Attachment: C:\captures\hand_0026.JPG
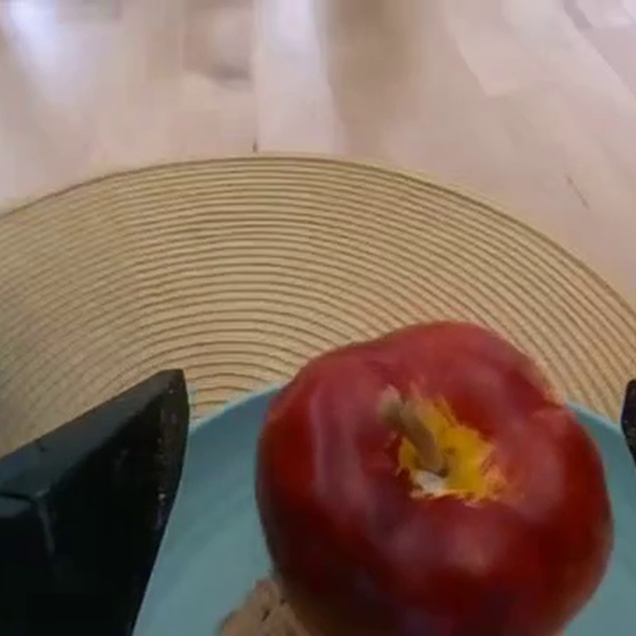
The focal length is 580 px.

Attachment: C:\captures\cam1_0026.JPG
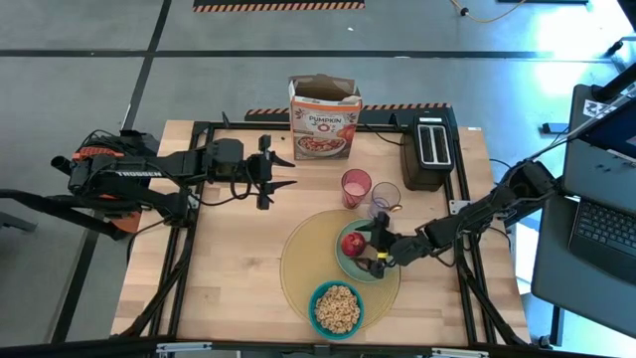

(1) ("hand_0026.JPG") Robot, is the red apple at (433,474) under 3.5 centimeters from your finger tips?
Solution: yes
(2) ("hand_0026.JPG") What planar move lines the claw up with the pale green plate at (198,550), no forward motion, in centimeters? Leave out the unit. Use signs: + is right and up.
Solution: -5.4, -5.7
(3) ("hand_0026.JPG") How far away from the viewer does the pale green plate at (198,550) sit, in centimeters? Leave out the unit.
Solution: 15.3
